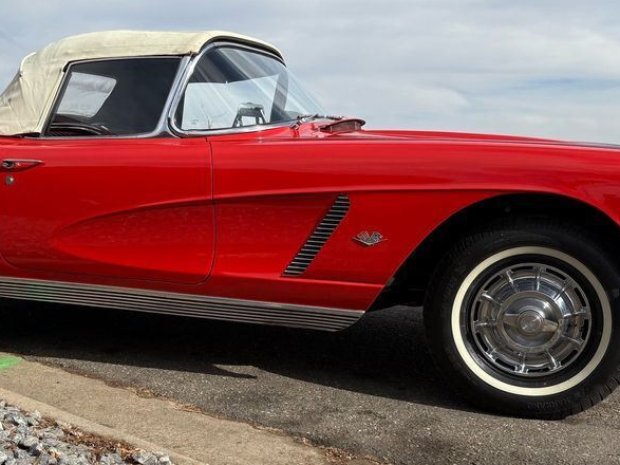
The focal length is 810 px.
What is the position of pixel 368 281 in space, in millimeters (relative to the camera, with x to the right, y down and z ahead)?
(246, 211, 3446)

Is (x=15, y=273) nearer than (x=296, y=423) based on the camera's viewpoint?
No

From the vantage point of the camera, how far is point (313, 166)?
3451 millimetres

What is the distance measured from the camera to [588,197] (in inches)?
127

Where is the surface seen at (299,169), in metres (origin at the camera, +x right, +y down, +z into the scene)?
(-0.05, -0.26, 3.46)

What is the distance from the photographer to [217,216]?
140 inches

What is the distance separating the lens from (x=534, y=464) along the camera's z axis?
2.93 m

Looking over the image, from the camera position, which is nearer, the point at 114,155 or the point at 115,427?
the point at 115,427

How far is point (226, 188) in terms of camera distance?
352cm

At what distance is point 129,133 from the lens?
3.82 m

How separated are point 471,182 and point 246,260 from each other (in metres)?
1.01

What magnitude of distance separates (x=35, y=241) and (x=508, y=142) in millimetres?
2216

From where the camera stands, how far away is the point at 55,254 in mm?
3801

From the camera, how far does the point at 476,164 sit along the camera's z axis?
334 cm

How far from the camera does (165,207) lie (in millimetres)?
3600

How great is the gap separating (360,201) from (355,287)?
371mm

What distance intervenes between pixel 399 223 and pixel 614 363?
40.2 inches

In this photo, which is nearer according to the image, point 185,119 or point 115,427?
point 115,427

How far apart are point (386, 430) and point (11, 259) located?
2.00 m

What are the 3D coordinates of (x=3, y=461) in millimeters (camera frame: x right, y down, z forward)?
(-958, 713, 2438)

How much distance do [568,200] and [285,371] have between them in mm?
1576
